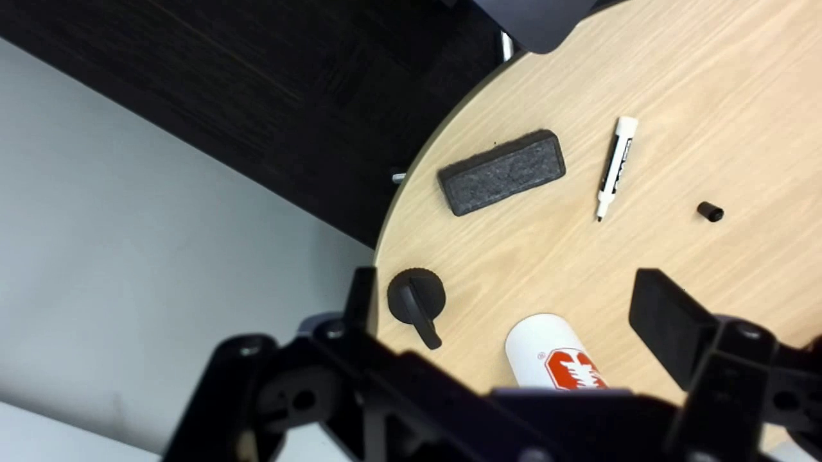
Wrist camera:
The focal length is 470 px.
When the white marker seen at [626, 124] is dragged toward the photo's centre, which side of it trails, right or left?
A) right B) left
A
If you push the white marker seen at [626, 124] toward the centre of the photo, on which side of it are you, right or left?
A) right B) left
A
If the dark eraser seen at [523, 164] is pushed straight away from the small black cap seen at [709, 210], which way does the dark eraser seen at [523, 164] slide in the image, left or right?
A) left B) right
A
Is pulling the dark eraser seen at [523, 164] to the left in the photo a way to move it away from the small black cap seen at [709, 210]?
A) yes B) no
A
